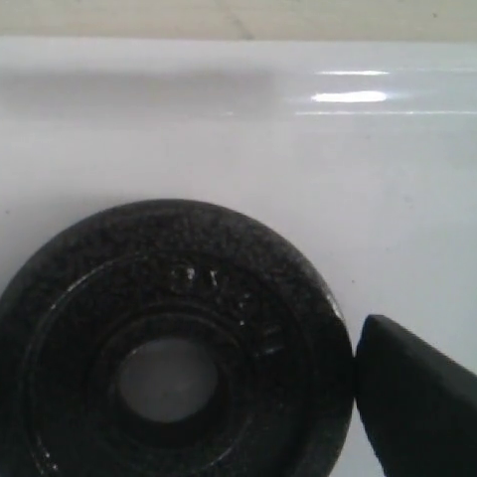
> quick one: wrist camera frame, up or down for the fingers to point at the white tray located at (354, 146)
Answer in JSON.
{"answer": "up"}
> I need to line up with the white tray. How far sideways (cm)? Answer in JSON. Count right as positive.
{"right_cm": 4.7}
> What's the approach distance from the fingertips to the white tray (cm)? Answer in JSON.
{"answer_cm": 2.3}
